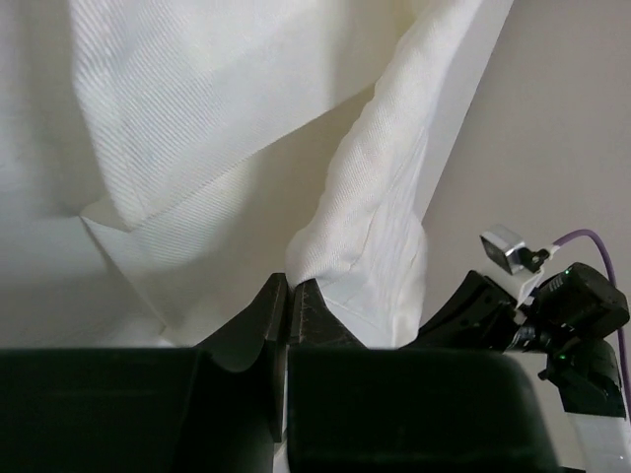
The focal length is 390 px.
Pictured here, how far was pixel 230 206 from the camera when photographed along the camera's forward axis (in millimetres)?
164

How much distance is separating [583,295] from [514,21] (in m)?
0.539

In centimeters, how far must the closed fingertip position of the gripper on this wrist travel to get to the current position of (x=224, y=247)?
4.1

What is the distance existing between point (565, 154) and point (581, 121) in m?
0.058

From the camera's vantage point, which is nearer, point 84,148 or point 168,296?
point 84,148

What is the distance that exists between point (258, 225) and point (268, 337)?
110mm

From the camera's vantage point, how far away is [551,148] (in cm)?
70.4

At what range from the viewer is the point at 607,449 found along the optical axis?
451 millimetres

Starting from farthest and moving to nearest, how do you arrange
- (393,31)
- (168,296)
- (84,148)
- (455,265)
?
(455,265) > (393,31) > (168,296) > (84,148)

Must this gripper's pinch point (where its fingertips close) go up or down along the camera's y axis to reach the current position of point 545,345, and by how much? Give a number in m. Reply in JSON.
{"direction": "down", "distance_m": 0.104}

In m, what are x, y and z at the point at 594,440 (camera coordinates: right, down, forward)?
(0.338, 0.237, 0.453)

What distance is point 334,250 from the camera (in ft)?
0.503

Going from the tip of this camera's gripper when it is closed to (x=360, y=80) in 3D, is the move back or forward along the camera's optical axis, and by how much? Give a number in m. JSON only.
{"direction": "forward", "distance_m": 0.075}

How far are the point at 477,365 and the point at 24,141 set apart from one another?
0.326ft

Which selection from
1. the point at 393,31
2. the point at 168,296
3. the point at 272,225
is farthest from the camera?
the point at 393,31

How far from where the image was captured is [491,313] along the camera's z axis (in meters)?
0.395

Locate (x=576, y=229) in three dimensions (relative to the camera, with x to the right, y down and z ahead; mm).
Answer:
(502, -21, 716)

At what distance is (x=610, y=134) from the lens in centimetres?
65.8

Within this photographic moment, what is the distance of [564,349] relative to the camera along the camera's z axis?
0.440 m

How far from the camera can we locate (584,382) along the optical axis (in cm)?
42.0

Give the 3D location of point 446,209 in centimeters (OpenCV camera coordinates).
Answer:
(29.4, -6.6, 82.3)

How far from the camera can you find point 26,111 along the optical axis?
0.275ft

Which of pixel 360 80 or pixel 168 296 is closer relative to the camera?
pixel 168 296

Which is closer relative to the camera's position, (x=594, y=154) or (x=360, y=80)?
(x=360, y=80)

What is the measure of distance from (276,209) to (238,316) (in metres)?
0.106

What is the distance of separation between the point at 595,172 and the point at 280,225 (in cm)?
71.6

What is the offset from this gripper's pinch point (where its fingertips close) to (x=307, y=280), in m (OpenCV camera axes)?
(0.005, -0.003, -0.016)
